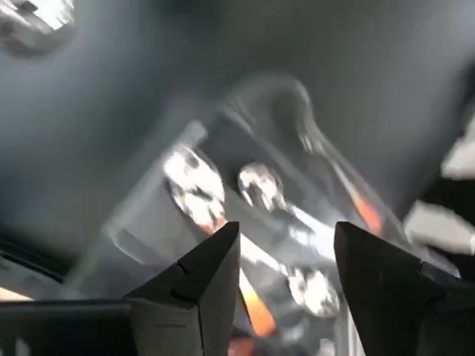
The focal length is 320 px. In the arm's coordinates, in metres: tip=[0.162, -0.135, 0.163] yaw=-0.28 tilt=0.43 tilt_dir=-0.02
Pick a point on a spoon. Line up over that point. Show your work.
Spoon: at (195, 184)
Where the gripper would land: (187, 159)
Error right in the image: about 0.005 m
Error up in the image: about -0.021 m
Image right, in the arm's axes = (cos(yaw), sin(yaw)) = (cos(-0.28), sin(-0.28)) = (0.961, -0.276)
Image up, in the arm's axes = (-sin(yaw), cos(yaw)) = (0.276, 0.961)
Move = error right * image right + error up * image up = 0.005 * (0.961, -0.276) + (-0.021) * (0.276, 0.961) = (-0.001, -0.022) m
Target = tip + move = (0.162, -0.135) + (-0.001, -0.022) = (0.161, -0.157) m
Distance to move = sqrt((-0.001)^2 + (-0.022)^2) = 0.022 m
Lined up to begin with (within 0.02 m)? 0.022 >= 0.02, so no
